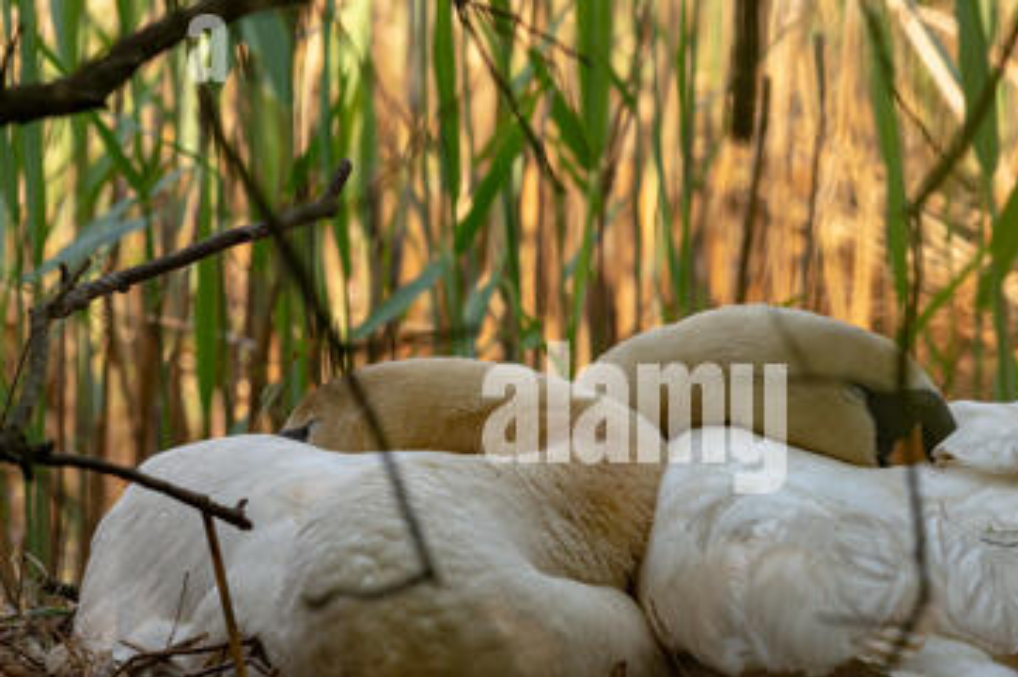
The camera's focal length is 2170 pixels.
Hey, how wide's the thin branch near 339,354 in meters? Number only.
0.01
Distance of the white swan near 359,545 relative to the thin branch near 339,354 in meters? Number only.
0.82
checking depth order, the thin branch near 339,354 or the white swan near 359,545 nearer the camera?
thin branch
